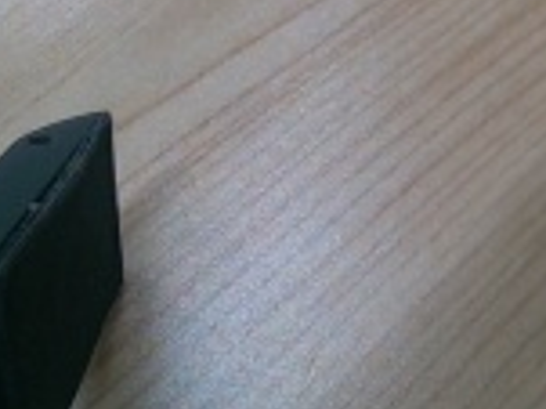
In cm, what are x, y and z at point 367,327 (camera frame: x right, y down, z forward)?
(1.2, 1.6, 10.3)

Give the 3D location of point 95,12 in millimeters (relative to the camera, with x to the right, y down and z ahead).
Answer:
(-28, -31, 125)

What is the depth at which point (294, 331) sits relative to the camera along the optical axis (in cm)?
10.3

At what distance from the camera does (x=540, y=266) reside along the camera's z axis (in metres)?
0.10

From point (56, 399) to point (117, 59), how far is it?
61 mm

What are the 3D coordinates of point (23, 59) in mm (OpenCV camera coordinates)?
(-39, -23, 122)

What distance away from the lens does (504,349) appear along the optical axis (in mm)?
101

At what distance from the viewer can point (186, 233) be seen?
109mm

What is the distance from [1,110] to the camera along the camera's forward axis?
11.8cm

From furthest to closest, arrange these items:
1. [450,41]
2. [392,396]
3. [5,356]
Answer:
[450,41] > [392,396] > [5,356]

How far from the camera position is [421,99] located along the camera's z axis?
11.6 centimetres

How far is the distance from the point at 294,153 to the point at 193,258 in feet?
0.07

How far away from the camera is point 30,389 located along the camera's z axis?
71mm

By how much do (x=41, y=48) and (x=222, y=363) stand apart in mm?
57

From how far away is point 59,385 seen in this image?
0.254 ft

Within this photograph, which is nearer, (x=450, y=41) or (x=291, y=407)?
(x=291, y=407)

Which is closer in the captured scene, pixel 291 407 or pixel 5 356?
pixel 5 356

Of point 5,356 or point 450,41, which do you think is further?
point 450,41

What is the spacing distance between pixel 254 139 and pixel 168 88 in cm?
1.6

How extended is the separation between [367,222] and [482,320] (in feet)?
0.07

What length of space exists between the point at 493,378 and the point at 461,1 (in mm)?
59

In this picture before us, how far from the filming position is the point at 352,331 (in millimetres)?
103

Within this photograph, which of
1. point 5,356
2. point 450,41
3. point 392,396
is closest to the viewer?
point 5,356
